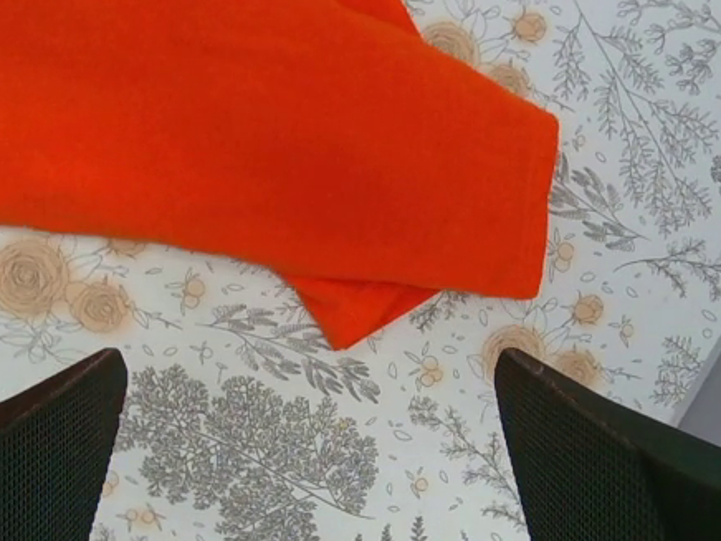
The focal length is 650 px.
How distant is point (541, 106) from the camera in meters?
0.397

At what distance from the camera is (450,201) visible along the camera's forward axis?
37.1 centimetres

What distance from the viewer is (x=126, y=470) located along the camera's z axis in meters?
0.349

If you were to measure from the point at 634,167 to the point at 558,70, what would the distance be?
0.076 meters

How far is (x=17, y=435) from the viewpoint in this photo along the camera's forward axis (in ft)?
0.302

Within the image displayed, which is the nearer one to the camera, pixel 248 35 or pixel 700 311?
pixel 248 35

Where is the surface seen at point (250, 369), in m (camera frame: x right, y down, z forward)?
(-0.062, 0.056, 0.363)

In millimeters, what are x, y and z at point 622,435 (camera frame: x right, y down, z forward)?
(37, 24, 95)

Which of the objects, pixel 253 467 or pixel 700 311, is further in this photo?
pixel 700 311

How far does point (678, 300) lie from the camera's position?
418 mm

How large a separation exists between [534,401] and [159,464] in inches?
11.11

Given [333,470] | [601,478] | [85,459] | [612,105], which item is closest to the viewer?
[601,478]

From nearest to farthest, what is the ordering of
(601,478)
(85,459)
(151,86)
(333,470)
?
(601,478) → (85,459) → (151,86) → (333,470)

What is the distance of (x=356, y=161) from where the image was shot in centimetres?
35.9

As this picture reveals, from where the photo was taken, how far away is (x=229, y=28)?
35.2cm

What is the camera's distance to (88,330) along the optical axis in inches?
13.51

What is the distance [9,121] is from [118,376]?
0.826 feet

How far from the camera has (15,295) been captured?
33.5cm

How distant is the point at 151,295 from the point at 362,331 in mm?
119

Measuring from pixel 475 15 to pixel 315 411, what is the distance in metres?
0.249

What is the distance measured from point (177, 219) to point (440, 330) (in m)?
0.163

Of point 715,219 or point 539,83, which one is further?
point 715,219

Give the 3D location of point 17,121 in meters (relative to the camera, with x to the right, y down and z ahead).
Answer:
(-0.181, -0.079, 0.330)
